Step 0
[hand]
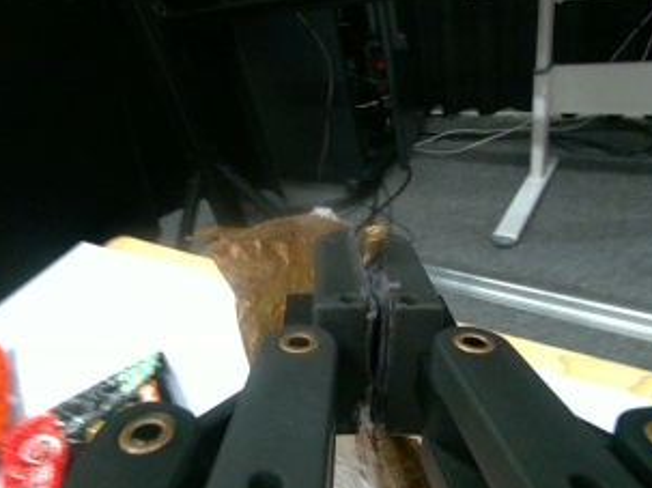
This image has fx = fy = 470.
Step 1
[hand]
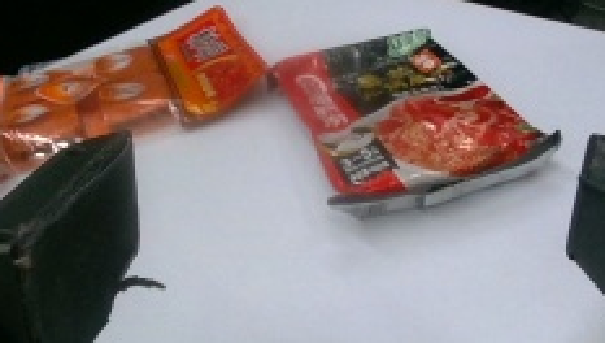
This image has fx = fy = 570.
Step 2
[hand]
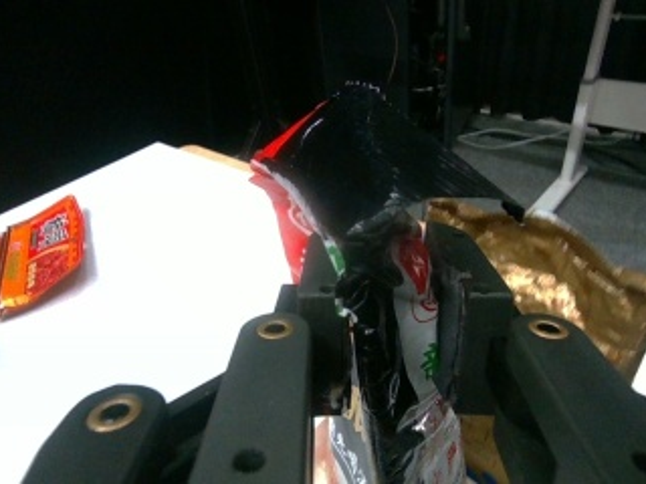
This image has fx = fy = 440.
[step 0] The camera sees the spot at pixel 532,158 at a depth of 158 cm.
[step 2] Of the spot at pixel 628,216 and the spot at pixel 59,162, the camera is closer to the spot at pixel 59,162.
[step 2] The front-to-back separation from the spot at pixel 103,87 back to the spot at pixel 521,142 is 64 cm.
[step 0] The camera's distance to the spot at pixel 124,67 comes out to 139 cm.
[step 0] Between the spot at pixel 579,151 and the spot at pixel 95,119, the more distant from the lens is the spot at pixel 579,151.
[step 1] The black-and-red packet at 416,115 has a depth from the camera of 37 cm.
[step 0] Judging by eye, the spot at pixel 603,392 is 34 cm from the camera.
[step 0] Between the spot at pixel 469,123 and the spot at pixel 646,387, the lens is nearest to the spot at pixel 646,387.
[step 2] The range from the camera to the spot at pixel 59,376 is 37 cm.
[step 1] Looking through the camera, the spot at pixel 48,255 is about 7 cm away.
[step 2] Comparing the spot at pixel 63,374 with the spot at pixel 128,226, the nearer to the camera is the spot at pixel 63,374.
